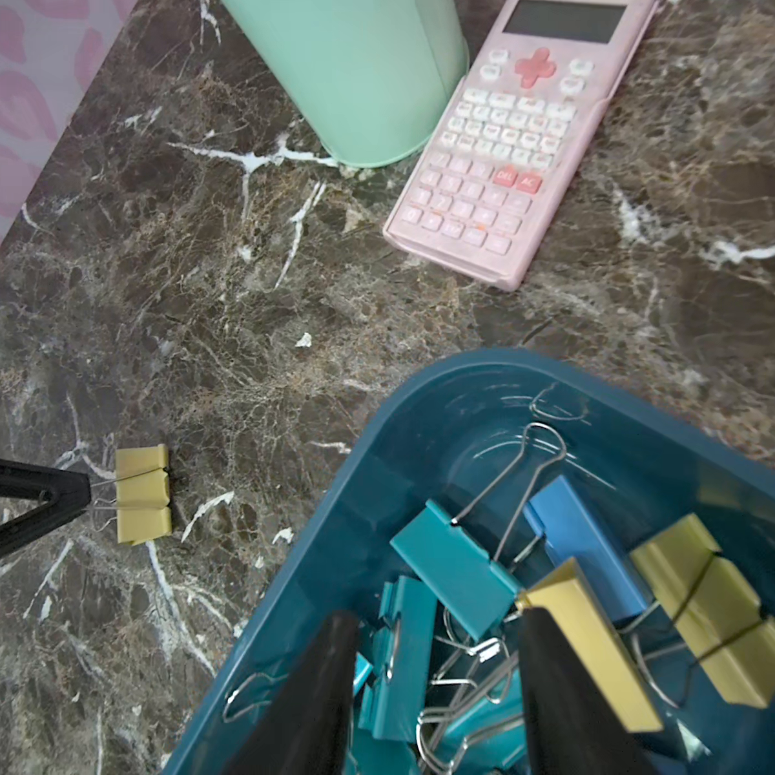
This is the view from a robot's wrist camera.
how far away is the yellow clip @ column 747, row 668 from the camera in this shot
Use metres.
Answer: 0.140 metres.
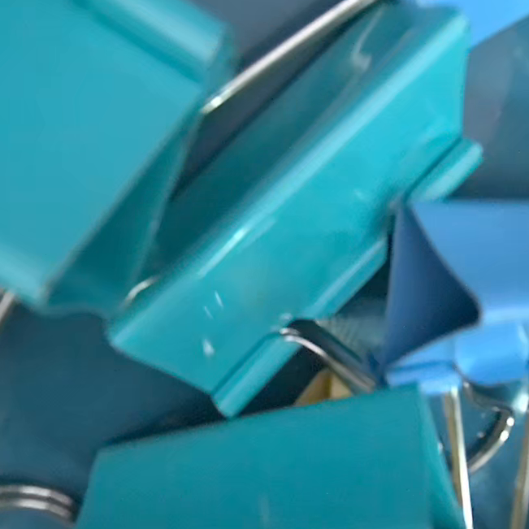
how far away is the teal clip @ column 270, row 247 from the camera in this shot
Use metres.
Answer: 0.065 metres.
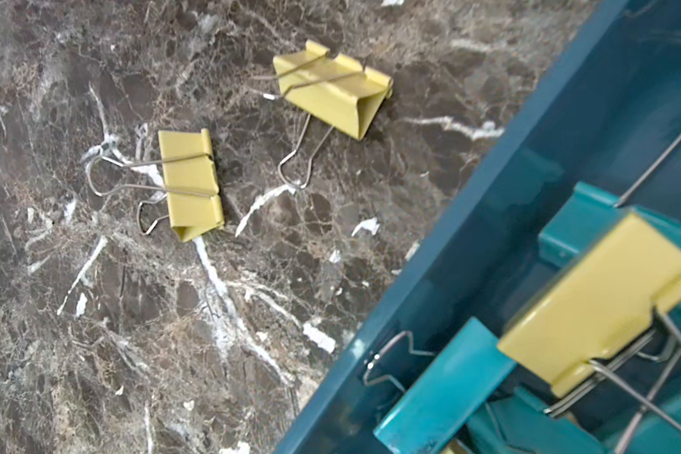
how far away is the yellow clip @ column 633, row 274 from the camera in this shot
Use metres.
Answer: 0.119 metres.
